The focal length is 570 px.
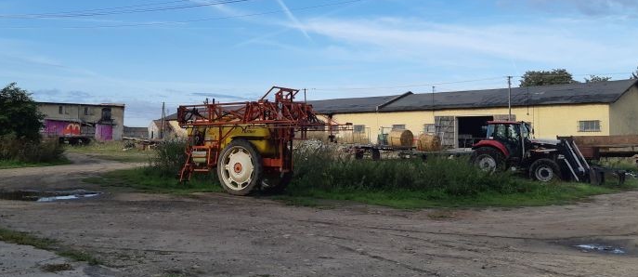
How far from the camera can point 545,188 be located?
728 inches

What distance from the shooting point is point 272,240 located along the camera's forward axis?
924 centimetres

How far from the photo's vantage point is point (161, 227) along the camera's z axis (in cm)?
1031

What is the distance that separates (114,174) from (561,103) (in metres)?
32.1

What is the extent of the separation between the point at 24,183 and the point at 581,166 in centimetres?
2043

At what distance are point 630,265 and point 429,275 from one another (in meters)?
3.30

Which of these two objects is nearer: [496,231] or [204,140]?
[496,231]

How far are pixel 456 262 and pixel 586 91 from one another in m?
40.1

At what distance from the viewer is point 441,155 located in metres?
19.4

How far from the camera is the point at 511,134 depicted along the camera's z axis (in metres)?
23.4

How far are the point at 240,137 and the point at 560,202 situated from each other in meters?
9.65

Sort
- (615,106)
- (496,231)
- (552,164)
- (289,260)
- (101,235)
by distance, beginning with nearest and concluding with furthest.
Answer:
1. (289,260)
2. (101,235)
3. (496,231)
4. (552,164)
5. (615,106)

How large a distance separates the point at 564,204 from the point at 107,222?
1250cm

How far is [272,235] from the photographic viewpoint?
382 inches

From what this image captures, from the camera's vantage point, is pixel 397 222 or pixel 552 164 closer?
pixel 397 222

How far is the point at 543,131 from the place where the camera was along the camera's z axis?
4237cm

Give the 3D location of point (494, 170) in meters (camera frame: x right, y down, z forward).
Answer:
(5.74, 1.05, 18.60)

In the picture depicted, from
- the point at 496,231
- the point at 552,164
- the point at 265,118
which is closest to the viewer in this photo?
the point at 496,231

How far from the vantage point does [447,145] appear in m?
44.3

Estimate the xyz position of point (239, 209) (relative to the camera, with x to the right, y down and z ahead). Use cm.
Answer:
(-188, 167, 1341)

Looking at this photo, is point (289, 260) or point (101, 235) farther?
point (101, 235)

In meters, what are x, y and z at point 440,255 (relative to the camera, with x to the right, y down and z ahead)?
(1.80, 1.72, 8.40)

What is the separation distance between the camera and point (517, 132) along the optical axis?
23.2 m
